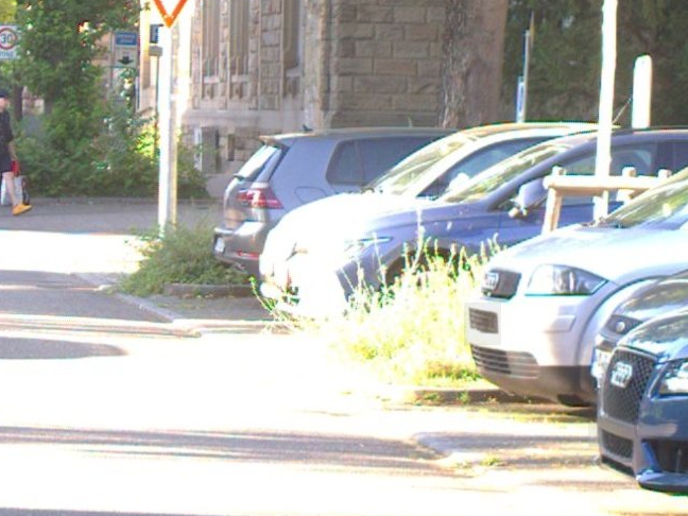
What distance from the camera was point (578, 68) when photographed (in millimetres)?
56152

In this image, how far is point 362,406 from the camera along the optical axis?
2031 cm

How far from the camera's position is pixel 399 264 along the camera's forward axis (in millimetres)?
24218

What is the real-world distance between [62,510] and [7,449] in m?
2.52

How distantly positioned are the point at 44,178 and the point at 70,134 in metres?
5.89

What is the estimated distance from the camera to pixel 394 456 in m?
17.4

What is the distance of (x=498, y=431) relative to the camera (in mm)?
18438

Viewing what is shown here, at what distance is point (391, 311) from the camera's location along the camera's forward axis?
21424 mm

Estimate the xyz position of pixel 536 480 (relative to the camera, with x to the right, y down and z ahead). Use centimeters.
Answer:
(85, 97, 1614)

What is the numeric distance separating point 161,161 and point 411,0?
548cm

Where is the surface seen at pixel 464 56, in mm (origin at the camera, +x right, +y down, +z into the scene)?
(2064, -3439, 62825)

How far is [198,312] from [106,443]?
11762 millimetres

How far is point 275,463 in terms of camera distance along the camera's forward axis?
16.7 m

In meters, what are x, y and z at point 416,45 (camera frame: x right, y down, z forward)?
(1.24, -3.63, 62.68)

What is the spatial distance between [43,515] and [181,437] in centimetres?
370

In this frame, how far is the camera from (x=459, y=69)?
62826mm

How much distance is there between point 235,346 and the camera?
25.3 m
